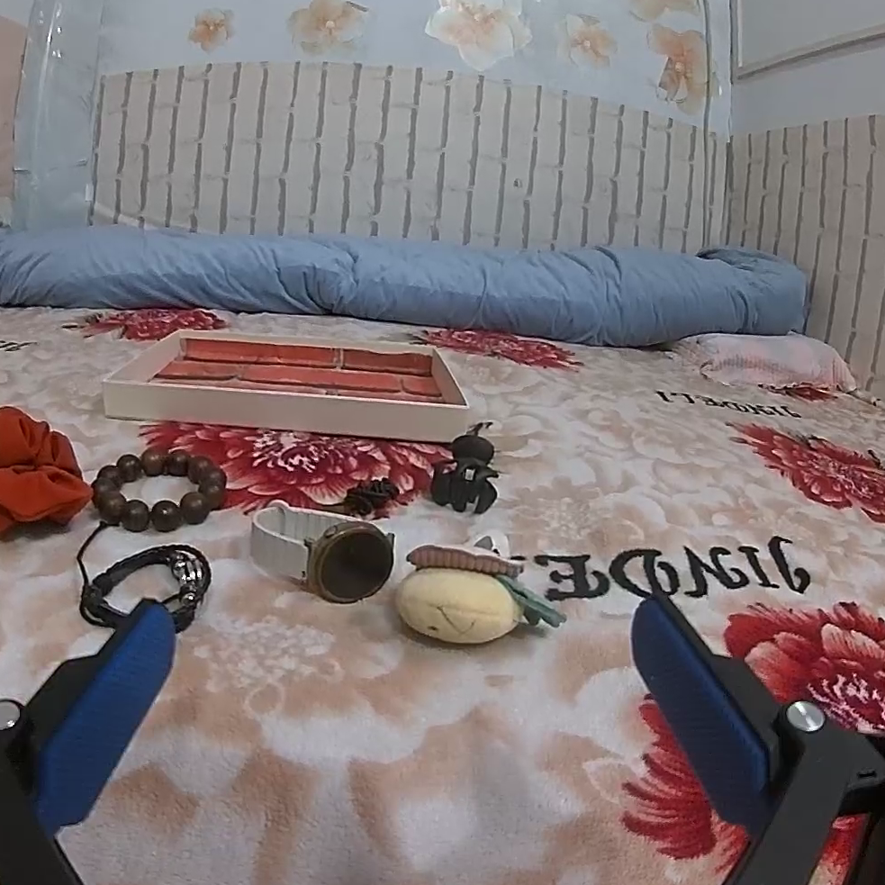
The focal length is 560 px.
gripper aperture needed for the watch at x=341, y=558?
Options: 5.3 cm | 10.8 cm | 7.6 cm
7.6 cm
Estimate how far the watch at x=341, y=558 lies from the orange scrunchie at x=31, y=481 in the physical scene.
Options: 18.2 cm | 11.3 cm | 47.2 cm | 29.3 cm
18.2 cm
